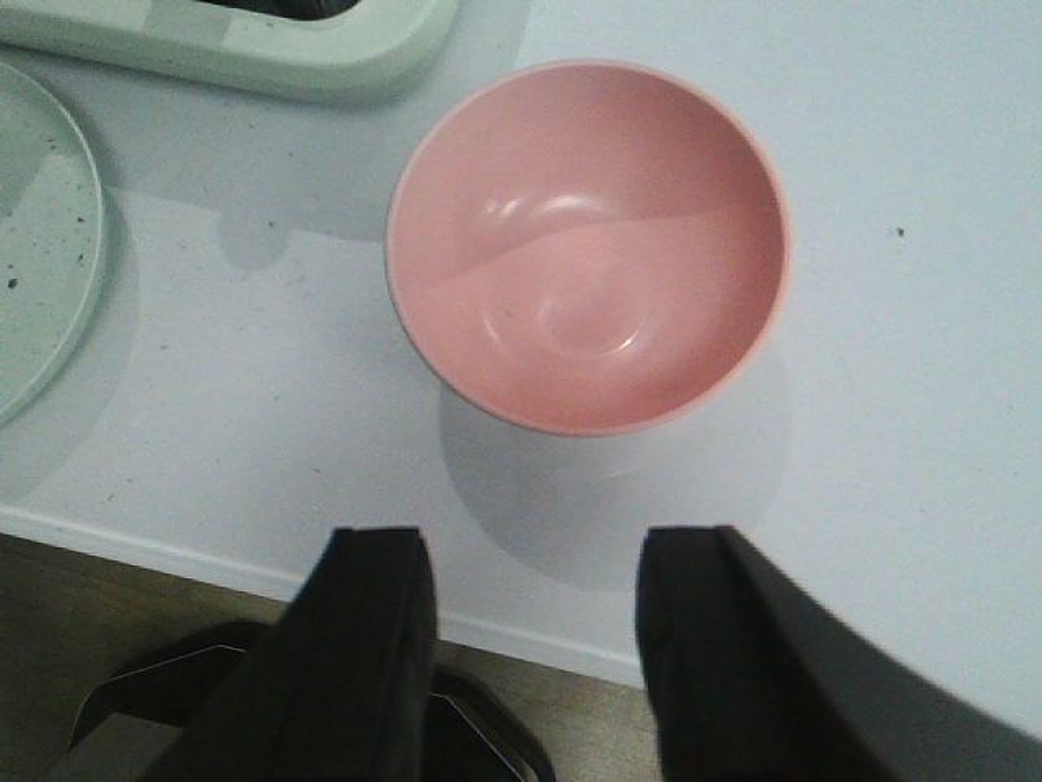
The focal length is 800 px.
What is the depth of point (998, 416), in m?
0.30
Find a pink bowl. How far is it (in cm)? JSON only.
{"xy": [588, 248], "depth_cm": 31.7}
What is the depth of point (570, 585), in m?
0.30
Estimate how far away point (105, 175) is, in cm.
34.7
